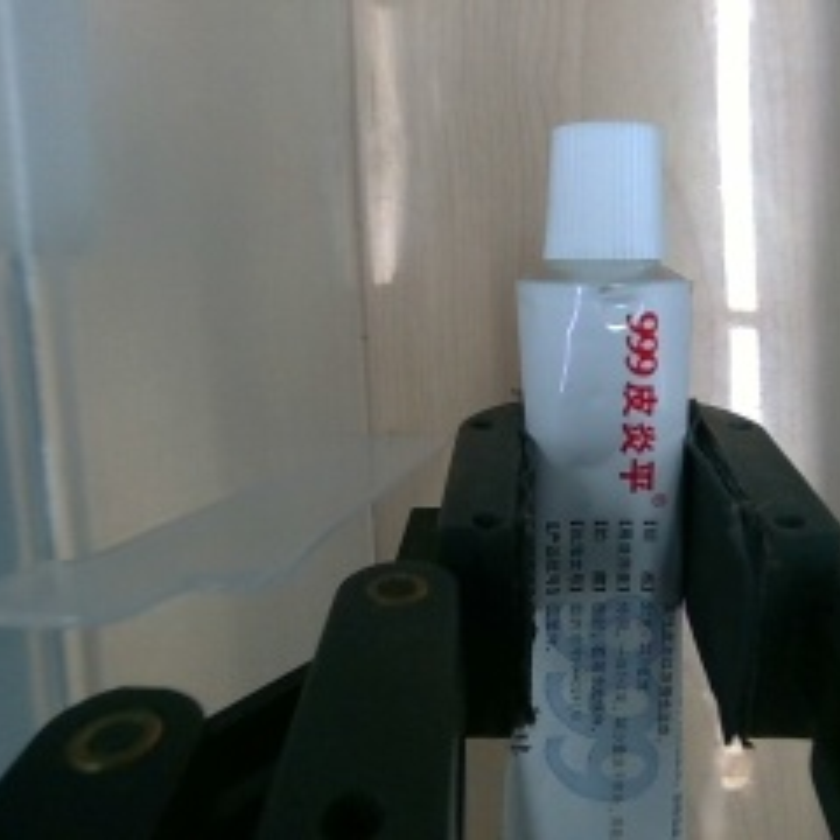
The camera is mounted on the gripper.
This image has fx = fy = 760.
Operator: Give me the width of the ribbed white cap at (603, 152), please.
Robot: 0.5 in
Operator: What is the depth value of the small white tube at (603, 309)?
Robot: 3.5 in
